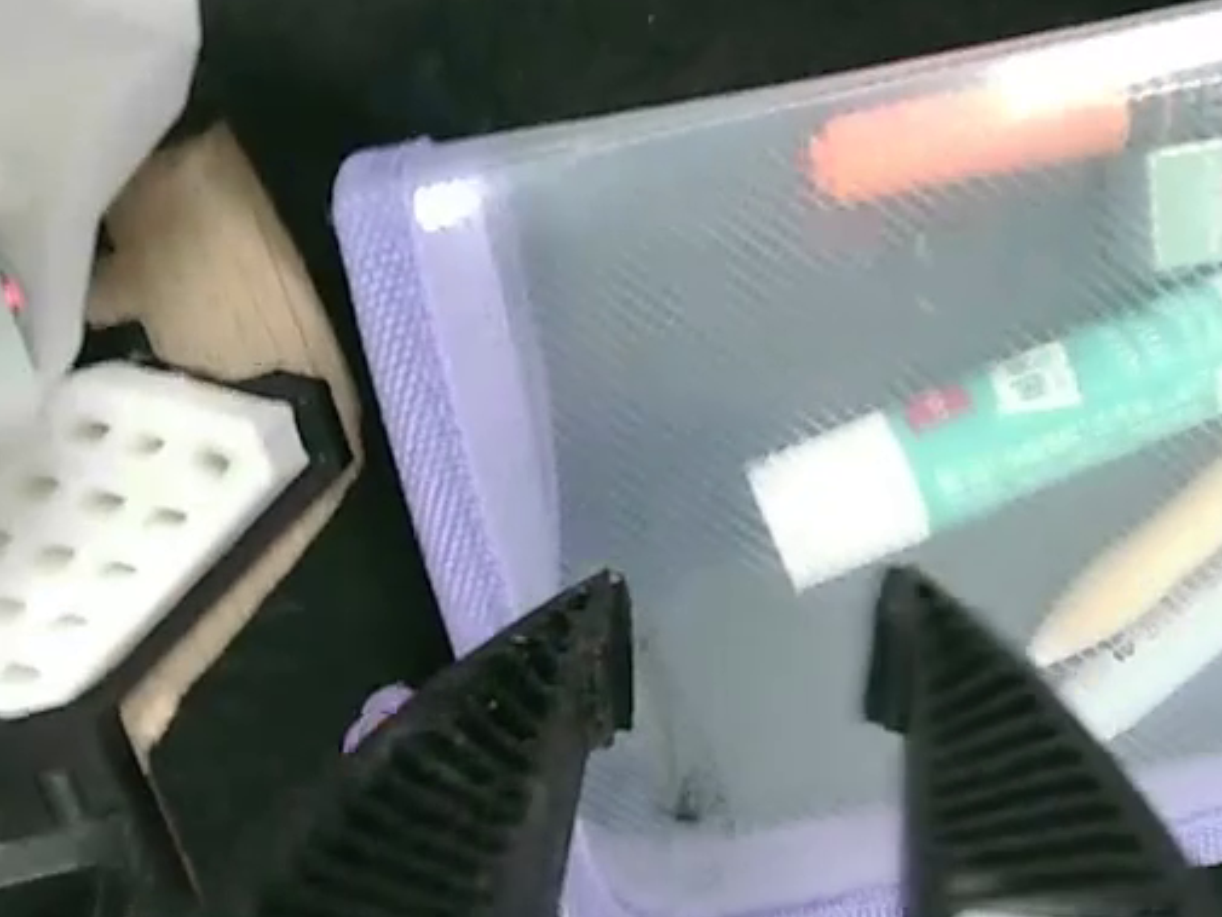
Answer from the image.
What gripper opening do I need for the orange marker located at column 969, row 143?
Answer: Maybe 1.3 centimeters.
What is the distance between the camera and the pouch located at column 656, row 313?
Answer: It's about 16.4 centimeters away.
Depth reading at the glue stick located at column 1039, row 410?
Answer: About 16.8 centimeters from the camera.
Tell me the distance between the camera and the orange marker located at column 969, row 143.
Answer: It's 15.9 centimeters away.
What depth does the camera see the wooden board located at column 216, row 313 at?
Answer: I'd estimate 16.7 centimeters.
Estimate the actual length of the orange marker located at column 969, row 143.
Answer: Around 4.6 centimeters, longest side.
